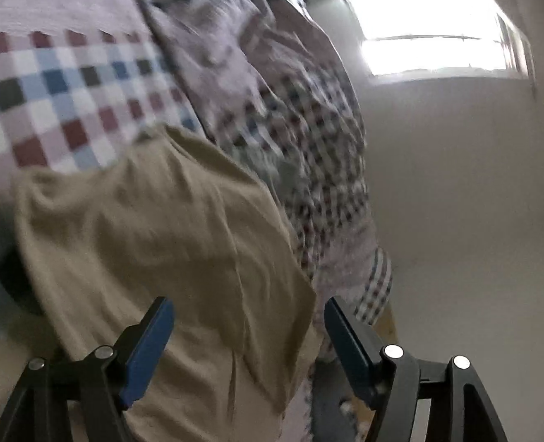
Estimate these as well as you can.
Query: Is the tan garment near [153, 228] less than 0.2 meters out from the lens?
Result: Yes
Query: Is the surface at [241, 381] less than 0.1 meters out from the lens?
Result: No
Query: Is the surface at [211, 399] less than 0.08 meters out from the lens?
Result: No
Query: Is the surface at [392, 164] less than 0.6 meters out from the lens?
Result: No
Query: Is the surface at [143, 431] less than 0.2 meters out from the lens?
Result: Yes
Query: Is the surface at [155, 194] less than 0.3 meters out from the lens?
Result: Yes
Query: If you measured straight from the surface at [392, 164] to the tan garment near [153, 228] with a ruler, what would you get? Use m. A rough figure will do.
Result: 1.27 meters
